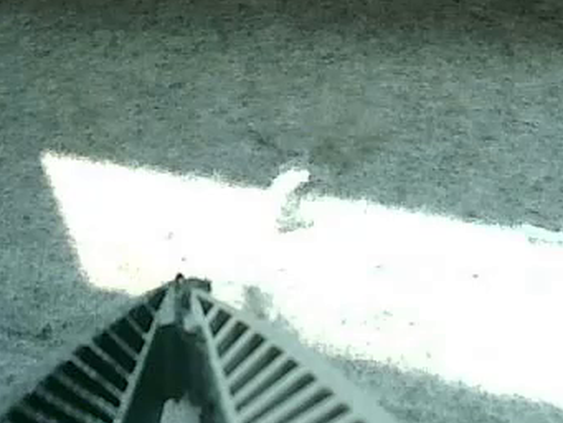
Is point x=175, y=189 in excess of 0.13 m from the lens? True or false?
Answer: True.
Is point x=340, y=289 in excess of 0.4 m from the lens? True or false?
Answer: False.
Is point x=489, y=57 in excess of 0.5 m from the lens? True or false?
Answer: False.
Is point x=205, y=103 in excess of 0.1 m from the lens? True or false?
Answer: True.
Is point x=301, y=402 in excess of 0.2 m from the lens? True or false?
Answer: False.
